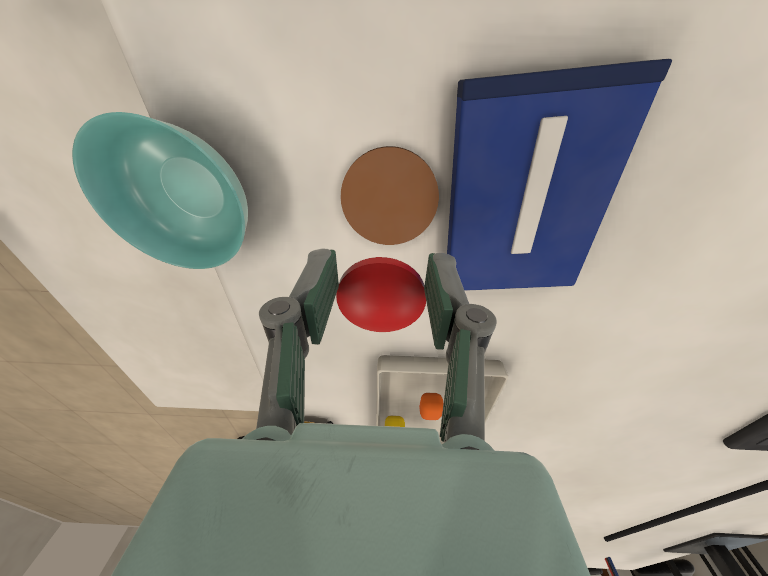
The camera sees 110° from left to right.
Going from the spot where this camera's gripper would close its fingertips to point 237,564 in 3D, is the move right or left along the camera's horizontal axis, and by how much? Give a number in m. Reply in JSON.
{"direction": "left", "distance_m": 0.019}

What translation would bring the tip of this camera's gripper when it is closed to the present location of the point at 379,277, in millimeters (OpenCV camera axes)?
(-1, -4, 6)

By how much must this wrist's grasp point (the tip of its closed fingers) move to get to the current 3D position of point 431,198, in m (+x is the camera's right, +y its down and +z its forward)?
(0.045, -0.080, 0.110)

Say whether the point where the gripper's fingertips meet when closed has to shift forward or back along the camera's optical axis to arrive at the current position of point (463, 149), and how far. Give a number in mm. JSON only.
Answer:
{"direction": "forward", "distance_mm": 69}

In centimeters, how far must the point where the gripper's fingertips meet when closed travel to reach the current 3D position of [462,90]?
15.2

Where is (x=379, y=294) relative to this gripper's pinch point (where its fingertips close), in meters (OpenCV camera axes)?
(-0.001, 0.005, 0.011)

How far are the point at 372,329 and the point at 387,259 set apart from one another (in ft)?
0.16

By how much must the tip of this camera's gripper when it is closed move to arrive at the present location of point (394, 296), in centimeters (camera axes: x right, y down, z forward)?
(0.7, 0.6, 1.1)

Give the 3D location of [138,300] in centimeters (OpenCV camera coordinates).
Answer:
(-117.0, 6.0, 128.9)

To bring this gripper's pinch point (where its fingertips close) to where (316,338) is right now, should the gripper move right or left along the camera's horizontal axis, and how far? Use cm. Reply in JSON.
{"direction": "left", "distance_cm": 2.8}

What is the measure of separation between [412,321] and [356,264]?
4.9 centimetres

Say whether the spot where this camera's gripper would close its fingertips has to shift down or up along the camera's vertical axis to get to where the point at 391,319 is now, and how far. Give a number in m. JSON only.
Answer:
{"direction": "down", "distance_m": 0.020}

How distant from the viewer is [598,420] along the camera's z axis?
0.48m

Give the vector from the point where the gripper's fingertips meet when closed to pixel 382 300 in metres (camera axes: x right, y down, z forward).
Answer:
(0.001, 0.008, 0.013)

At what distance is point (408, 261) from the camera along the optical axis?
293 millimetres

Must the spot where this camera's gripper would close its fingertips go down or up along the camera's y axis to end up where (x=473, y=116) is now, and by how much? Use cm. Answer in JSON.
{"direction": "up", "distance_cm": 12.1}

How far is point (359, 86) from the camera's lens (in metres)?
0.20

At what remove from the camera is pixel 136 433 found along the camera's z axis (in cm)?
227.8

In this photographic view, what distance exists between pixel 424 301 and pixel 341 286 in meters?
0.05

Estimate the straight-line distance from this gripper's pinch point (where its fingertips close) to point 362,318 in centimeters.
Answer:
3.3
